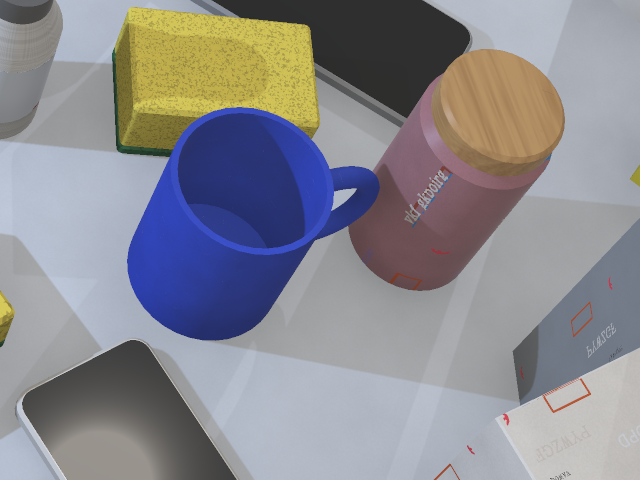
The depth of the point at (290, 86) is 83.7 centimeters.
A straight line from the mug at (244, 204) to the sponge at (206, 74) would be 6.3 centimeters long.
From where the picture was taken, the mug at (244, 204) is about 82.7 centimeters away.
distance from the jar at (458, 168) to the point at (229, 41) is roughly 14.2 centimeters
